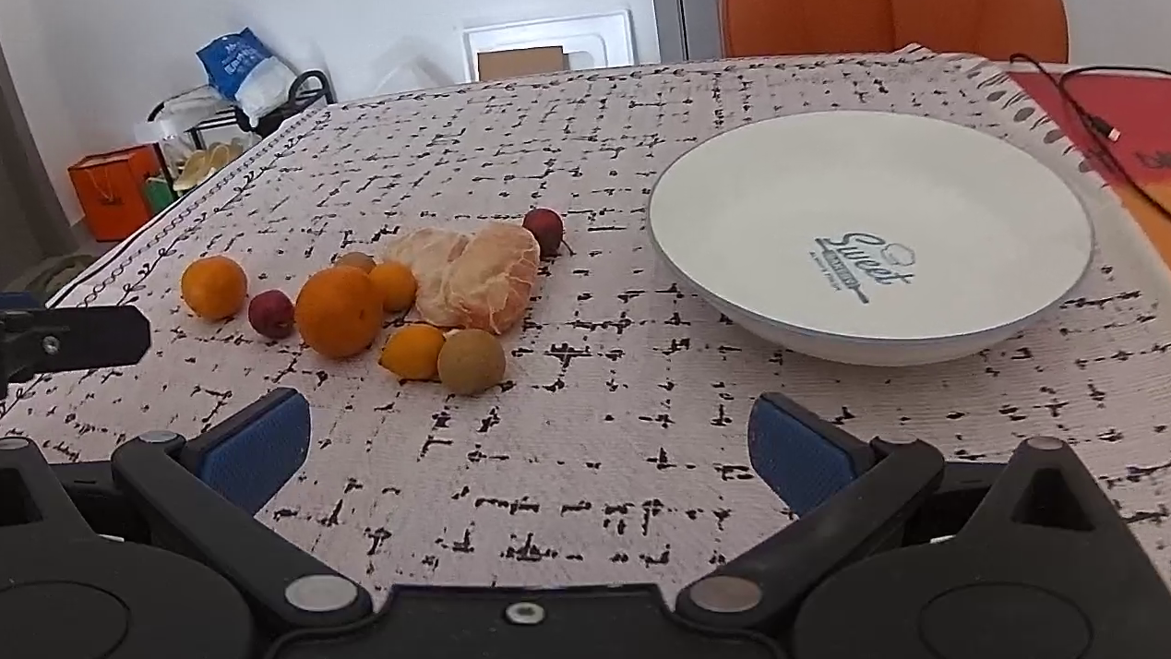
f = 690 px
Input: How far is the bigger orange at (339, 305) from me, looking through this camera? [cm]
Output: 29.6 centimetres
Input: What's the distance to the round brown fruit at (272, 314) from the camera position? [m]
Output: 0.327 metres
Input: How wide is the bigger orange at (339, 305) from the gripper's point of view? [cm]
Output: 4.1 centimetres
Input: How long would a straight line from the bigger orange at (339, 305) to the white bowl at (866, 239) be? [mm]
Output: 248 millimetres
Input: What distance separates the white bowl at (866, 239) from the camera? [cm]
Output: 30.4 centimetres
